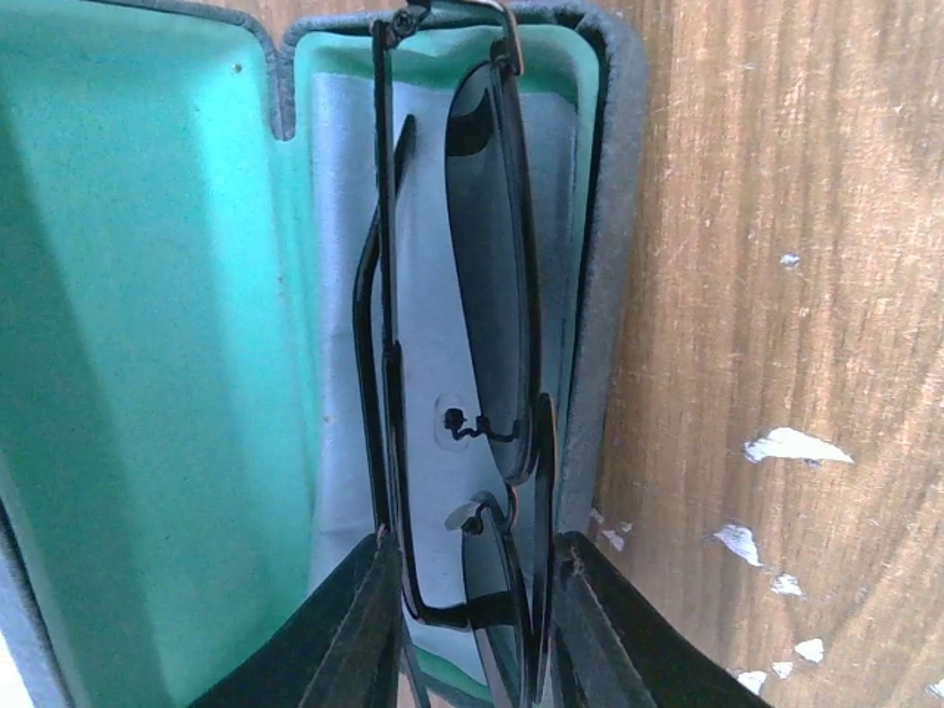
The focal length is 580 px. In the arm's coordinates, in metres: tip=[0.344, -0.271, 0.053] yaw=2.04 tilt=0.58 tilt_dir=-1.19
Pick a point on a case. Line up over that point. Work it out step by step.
Case: pixel (188, 195)
Going straight down, the gripper lands at: (524, 511)
Gap right in the picture ≈ -0.059 m
Gap up in the picture ≈ 0.057 m
Picture right, in the arm's axes = (cos(yaw), sin(yaw)) = (cos(2.04), sin(2.04)) = (-0.452, 0.892)
Picture up, in the arm's axes = (-sin(yaw), cos(yaw)) = (-0.892, -0.452)
Move = gap right × picture right + gap up × picture up = -0.059 × (-0.452, 0.892) + 0.057 × (-0.892, -0.452) = (-0.024, -0.078) m
New position = tip + move = (0.344, -0.271) + (-0.024, -0.078) = (0.320, -0.349) m
Length of the move = √((-0.024)² + (-0.078)²) = 0.082 m
Already lined up (within 0.02 m)? 0.082 ≥ 0.02, so no
